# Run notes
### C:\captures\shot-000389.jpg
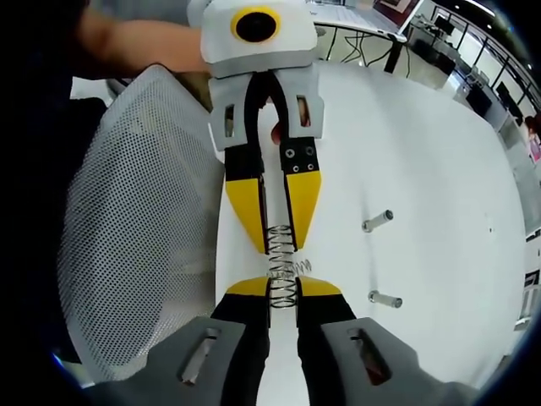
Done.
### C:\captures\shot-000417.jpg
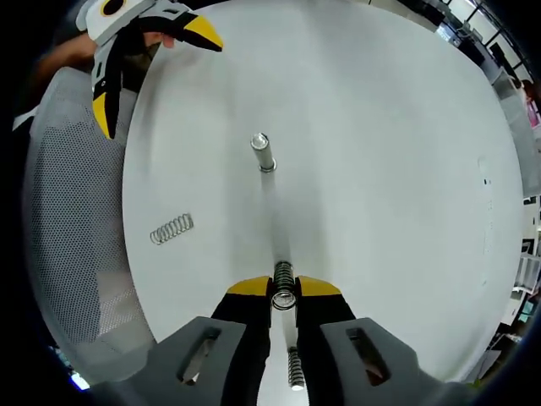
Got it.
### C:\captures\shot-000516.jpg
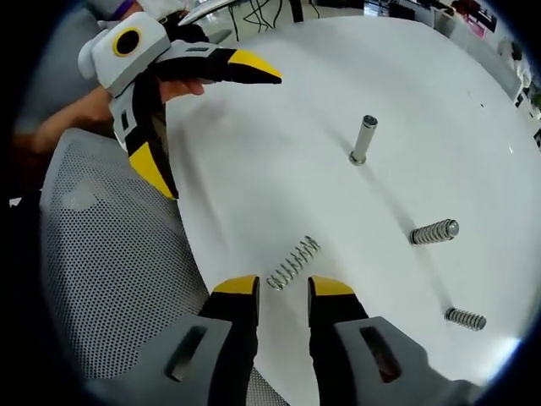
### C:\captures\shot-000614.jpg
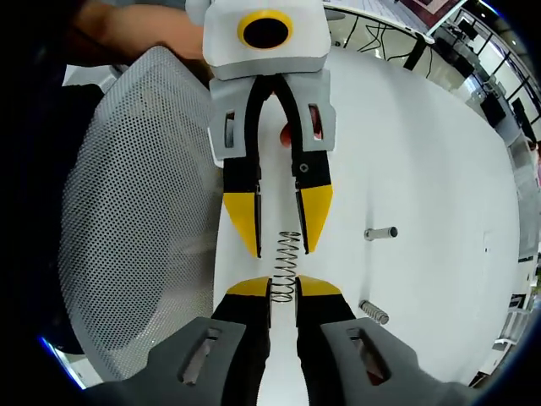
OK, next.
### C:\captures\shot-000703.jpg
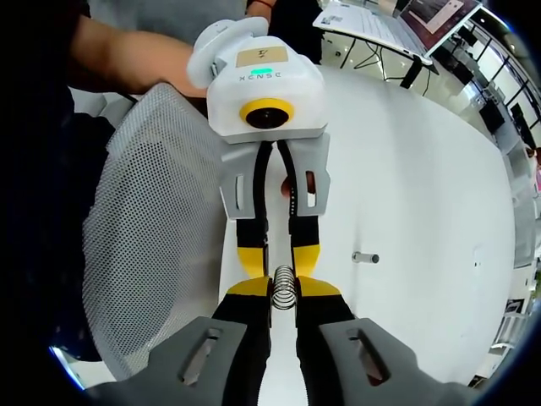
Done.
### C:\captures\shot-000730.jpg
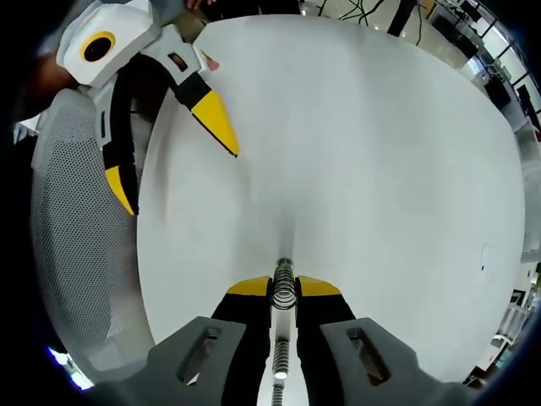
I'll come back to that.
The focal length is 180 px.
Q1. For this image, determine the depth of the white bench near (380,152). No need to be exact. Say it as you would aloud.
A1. Seventeen centimetres

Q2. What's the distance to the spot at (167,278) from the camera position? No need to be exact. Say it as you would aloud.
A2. Seventeen centimetres

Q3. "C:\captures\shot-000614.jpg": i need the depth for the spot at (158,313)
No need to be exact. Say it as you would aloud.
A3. Fifteen centimetres

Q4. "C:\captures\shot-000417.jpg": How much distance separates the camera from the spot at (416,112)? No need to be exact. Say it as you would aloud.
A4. Sixteen centimetres

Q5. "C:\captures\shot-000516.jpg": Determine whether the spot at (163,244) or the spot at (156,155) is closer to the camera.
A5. The spot at (156,155)

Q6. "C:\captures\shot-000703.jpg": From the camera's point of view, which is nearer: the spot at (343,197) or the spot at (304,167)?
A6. The spot at (304,167)

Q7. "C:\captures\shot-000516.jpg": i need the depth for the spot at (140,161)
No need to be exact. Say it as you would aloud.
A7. Ten centimetres

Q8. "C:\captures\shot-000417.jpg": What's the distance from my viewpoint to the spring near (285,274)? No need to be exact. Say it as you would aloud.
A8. Thirteen centimetres

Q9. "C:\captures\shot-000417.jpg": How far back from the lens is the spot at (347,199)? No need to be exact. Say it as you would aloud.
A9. Sixteen centimetres

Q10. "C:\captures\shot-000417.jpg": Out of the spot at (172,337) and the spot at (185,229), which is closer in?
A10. The spot at (172,337)

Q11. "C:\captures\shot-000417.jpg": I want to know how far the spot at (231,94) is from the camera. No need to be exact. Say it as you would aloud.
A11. Seventeen centimetres

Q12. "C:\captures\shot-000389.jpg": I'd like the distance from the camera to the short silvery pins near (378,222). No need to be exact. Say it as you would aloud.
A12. Seventeen centimetres

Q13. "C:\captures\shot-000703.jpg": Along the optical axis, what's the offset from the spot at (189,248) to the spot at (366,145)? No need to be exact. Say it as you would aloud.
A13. Five centimetres

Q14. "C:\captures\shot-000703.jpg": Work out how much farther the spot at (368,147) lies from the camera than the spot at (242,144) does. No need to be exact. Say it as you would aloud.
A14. Sixteen centimetres

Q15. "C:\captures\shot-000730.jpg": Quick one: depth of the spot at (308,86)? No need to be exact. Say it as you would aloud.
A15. Nineteen centimetres

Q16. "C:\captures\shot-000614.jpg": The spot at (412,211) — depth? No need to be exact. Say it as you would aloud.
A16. Twenty-one centimetres

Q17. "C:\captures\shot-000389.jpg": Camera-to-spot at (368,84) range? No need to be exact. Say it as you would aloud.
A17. Thirty-three centimetres

